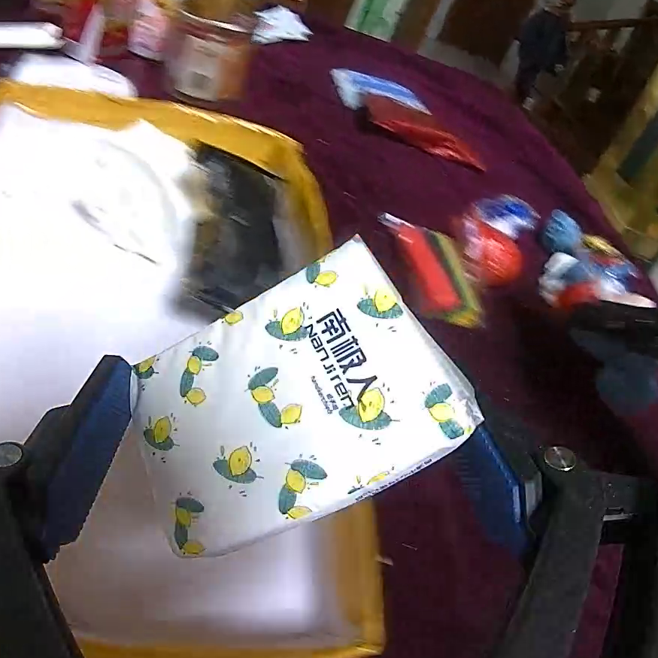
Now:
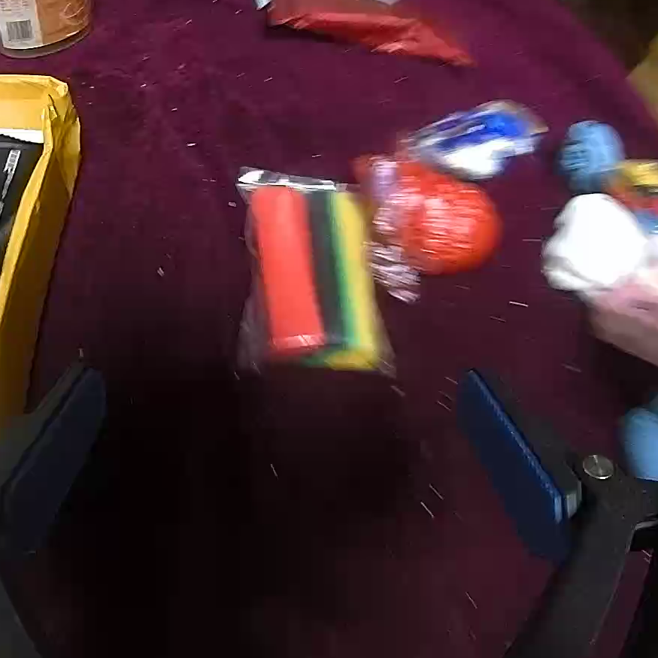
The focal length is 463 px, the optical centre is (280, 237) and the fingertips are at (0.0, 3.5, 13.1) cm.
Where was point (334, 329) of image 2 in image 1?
[461, 300]
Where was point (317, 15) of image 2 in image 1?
[399, 122]
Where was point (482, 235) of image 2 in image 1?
[516, 266]
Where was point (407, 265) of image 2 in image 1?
[482, 278]
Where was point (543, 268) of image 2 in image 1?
[540, 291]
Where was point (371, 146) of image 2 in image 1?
[441, 213]
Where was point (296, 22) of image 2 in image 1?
[384, 124]
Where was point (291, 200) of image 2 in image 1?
[421, 235]
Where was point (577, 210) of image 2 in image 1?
[556, 260]
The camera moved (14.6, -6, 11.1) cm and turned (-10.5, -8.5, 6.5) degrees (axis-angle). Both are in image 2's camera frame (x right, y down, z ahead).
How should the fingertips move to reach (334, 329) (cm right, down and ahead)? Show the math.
Match in image 1: (461, 300)
Lens distortion: too large to triangulate
Estimated depth ≈ 16.5 cm
Right of the camera = (x − centre x) × depth / focal length = (334 − 280) × 16.5 / 463 = 1.9 cm
Down from the camera = (y − centre y) × depth / focal length = (329 − 237) × 16.5 / 463 = 3.3 cm
Offset = (right, down, depth) − fingertips = (1.9, 3.3, 16.5) − (0.0, 3.5, 13.1) = (1.9, -0.2, 3.4) cm
Would closing now pinch that exact spot? no
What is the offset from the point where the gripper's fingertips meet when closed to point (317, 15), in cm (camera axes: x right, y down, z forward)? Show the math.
Match in image 1: (399, 122)
Lens distortion: noticeable, but triangulation still works here
Corrected for the turn = (399, 122) rotated by (10.5, 8.5, -6.5) degrees = (466, -1)
Disparity in x = 466 − 317 = 149 px
Pixels from centre = 466 − 280 = 186 px
Depth = (focal length × move right − pixels from centre × move ahead) / disparity = (463 × 14.6 − 186 × 11.1) / 149 = (6759.8 − 2064.6) / 149 = 4695.2 / 149 = 31.5 cm
Right of the camera ≈ 2.7 cm
Down from the camera ≈ -16.5 cm
Offset = (right, down, depth) − fingertips = (2.7, -16.5, 31.5) − (0.0, 3.5, 13.1) = (2.7, -20.0, 18.4) cm
Would closing now pinch that exact spot? no
